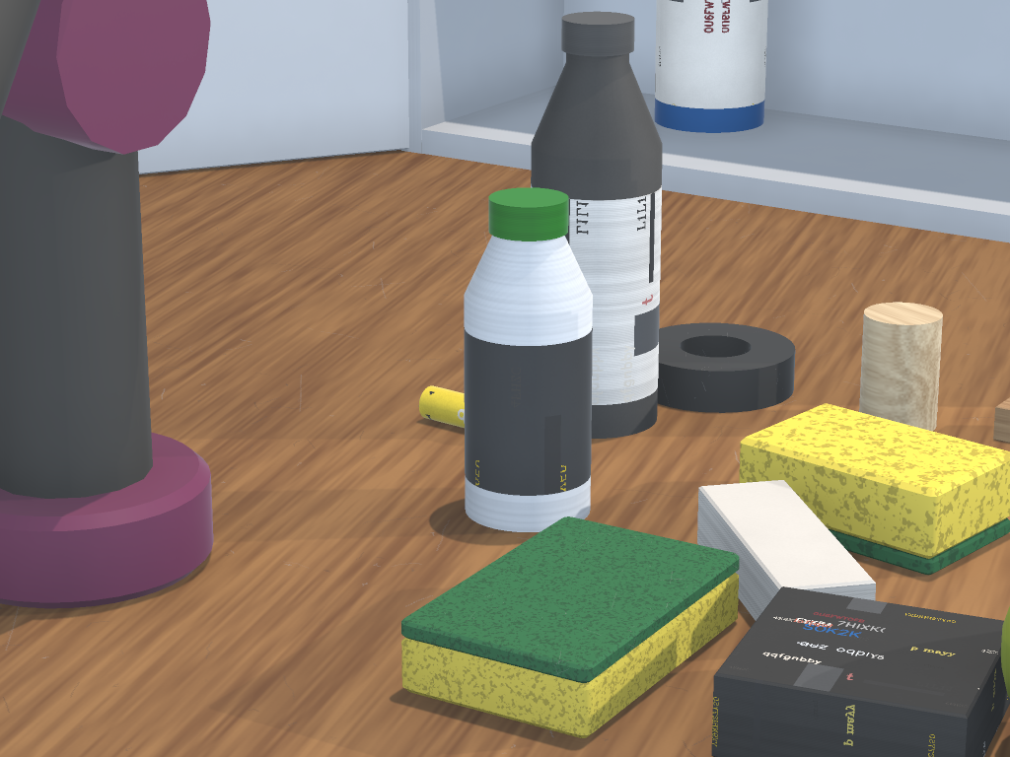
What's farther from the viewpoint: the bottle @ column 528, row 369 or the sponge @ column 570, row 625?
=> The bottle.
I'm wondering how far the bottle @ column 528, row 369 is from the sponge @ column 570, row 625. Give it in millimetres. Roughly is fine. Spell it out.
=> One hundred fifty millimetres.
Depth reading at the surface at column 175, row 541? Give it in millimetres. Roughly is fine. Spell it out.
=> Nine hundred millimetres.
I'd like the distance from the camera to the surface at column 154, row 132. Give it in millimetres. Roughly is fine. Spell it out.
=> Eight hundred sixty-five millimetres.
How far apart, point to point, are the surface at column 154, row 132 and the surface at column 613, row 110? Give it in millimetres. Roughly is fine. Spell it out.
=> Two hundred twenty-eight millimetres.
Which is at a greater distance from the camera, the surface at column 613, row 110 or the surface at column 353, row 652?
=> The surface at column 613, row 110.
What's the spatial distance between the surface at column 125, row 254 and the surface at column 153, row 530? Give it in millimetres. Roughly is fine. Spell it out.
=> Ninety-eight millimetres.
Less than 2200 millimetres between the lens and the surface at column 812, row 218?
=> Yes.
